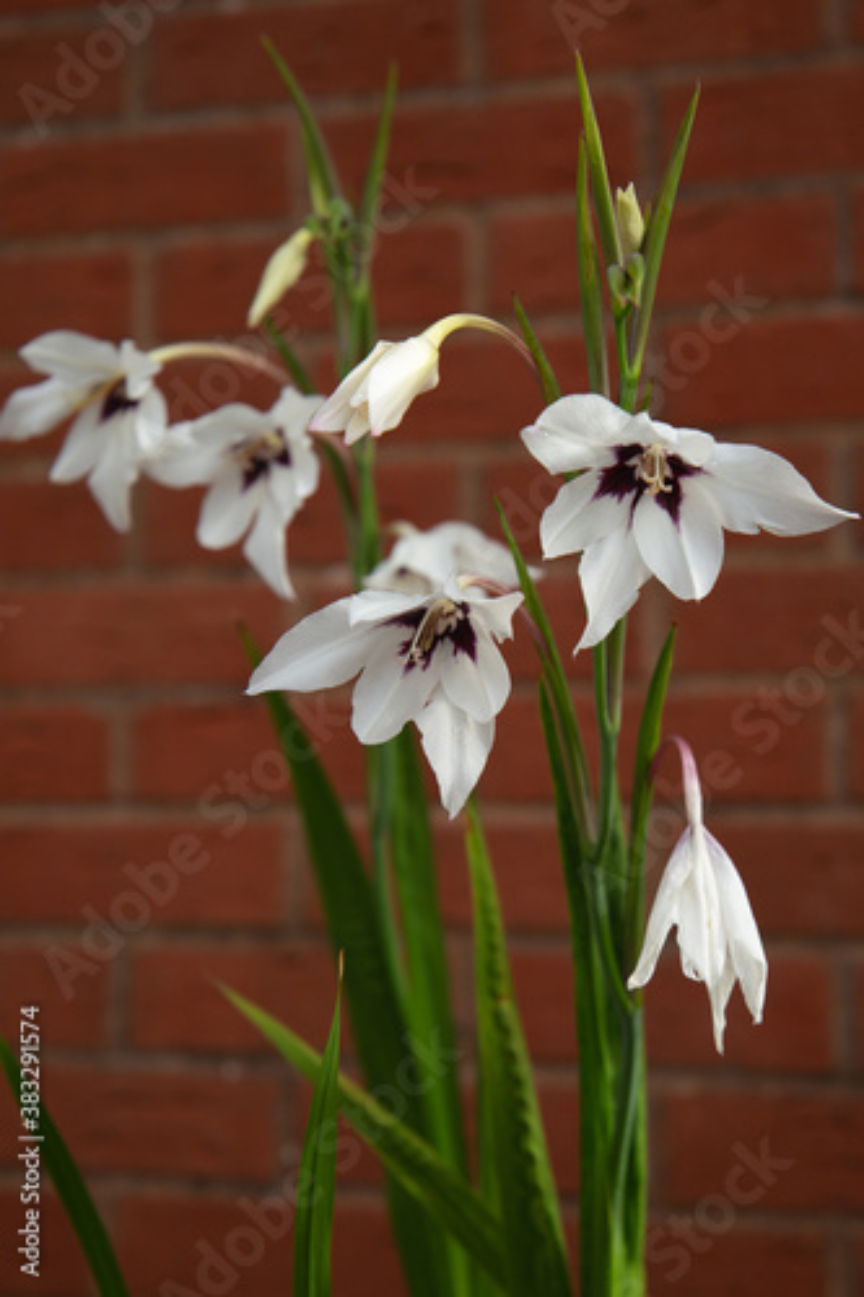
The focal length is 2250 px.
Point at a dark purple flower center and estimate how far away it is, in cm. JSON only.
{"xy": [644, 475], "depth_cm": 71.8}
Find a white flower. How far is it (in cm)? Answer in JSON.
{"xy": [657, 501], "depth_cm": 71.6}
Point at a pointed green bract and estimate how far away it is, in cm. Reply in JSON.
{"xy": [660, 234], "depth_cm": 74.8}
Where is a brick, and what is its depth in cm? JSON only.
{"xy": [691, 252], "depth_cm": 121.3}
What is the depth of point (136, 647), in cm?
128.8
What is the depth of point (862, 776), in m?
1.186
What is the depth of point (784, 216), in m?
1.203
